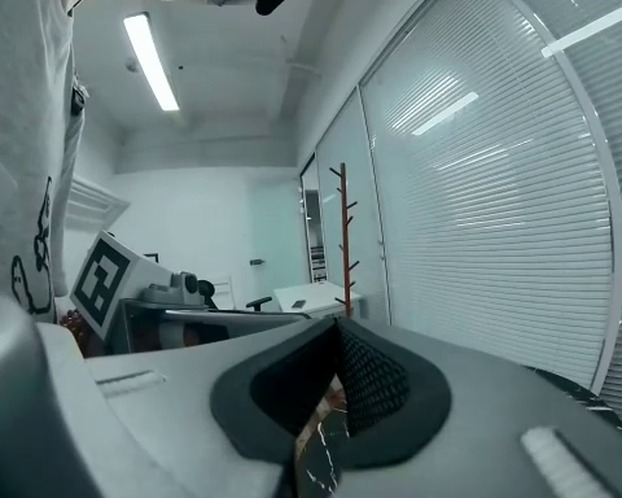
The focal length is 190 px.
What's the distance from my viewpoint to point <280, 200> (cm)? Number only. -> 315.2
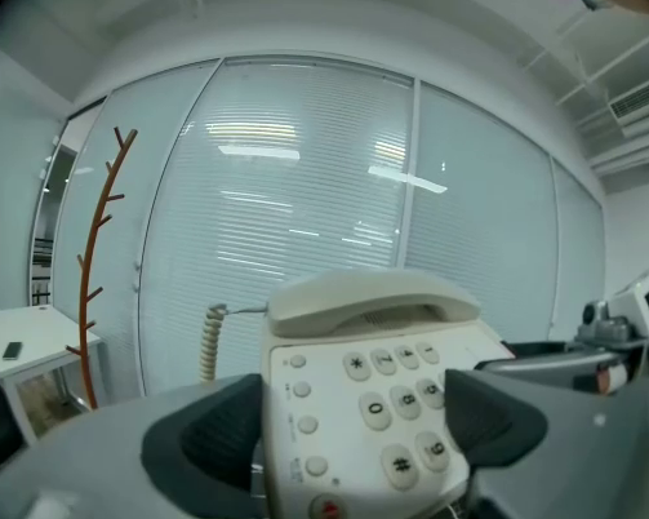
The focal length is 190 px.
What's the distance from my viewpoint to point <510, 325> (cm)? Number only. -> 71.5
